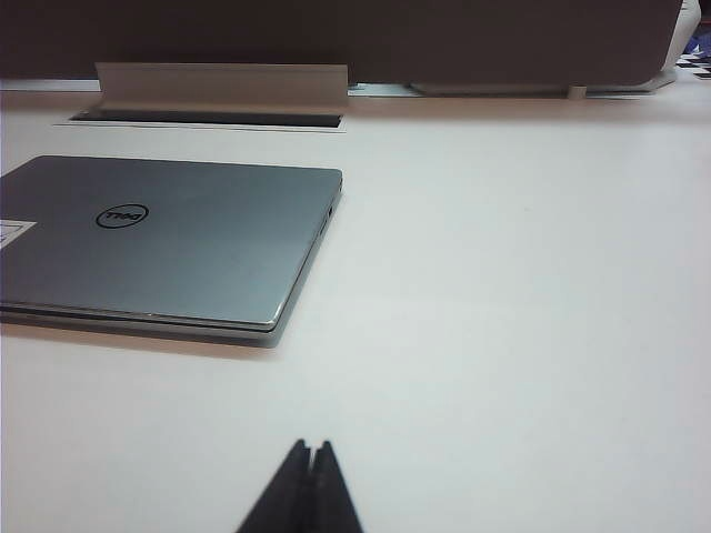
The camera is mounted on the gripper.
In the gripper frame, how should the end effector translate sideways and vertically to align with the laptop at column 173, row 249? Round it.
Go 0.13m left and 0.10m down.

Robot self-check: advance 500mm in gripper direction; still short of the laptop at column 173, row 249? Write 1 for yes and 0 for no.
0

